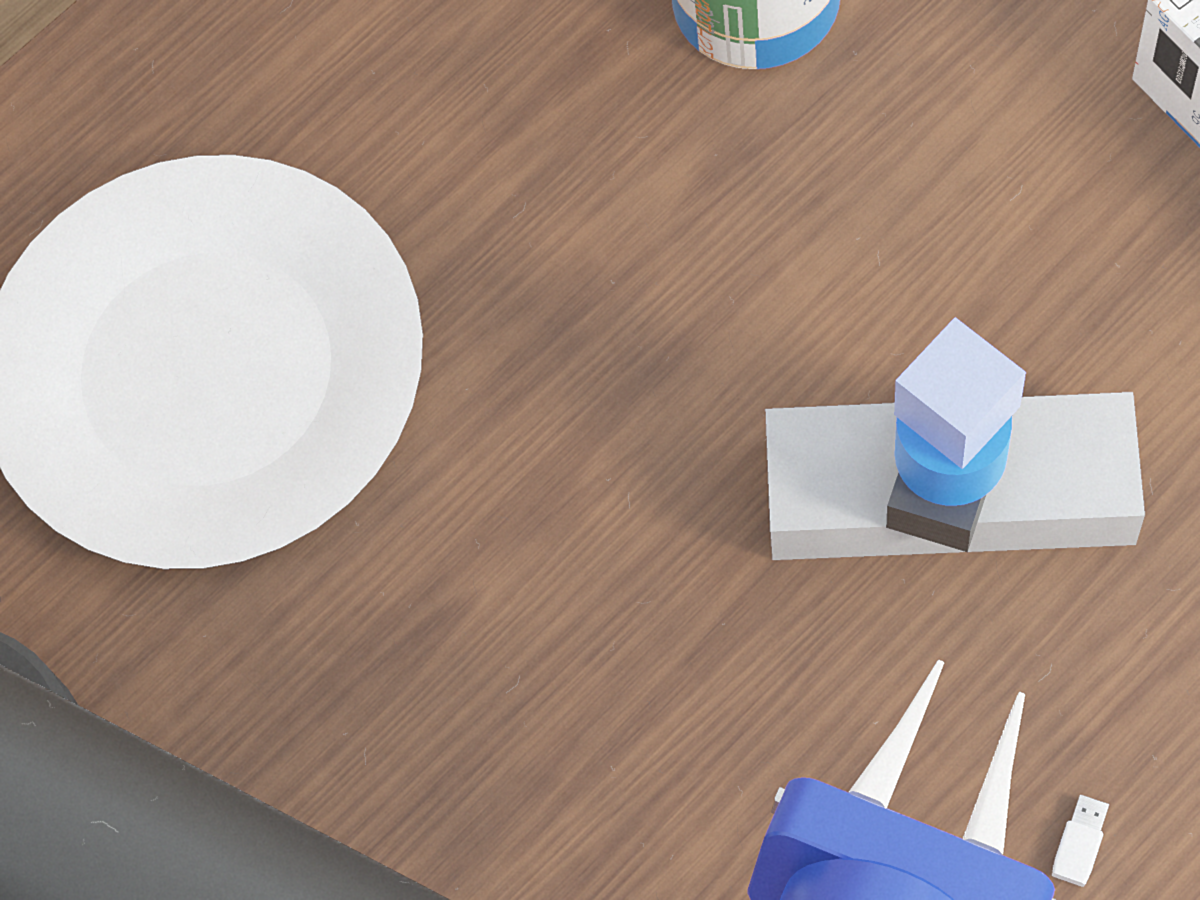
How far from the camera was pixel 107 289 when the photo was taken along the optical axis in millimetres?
1219

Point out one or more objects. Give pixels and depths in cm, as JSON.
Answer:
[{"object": "plate", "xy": [204, 361], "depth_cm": 120.4}, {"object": "cube", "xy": [958, 393], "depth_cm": 103.3}]

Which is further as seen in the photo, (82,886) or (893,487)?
(893,487)

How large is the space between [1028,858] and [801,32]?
378mm

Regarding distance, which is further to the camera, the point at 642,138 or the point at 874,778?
the point at 642,138

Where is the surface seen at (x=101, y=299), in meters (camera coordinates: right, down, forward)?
(-0.222, -0.067, 1.218)

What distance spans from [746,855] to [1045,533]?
0.594 ft

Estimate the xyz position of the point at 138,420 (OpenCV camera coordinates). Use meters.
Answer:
(-0.202, -0.013, 1.196)

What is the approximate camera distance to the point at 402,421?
3.845 ft

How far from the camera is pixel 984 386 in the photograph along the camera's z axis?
103.3 centimetres

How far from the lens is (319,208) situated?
1.215m

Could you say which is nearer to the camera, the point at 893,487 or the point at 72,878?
the point at 72,878

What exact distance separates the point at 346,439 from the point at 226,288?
0.318 feet

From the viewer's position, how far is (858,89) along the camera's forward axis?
4.040 feet

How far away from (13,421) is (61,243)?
86 millimetres

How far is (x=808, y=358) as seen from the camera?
1.185 metres

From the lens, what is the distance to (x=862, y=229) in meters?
1.206

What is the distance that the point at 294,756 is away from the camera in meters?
1.139
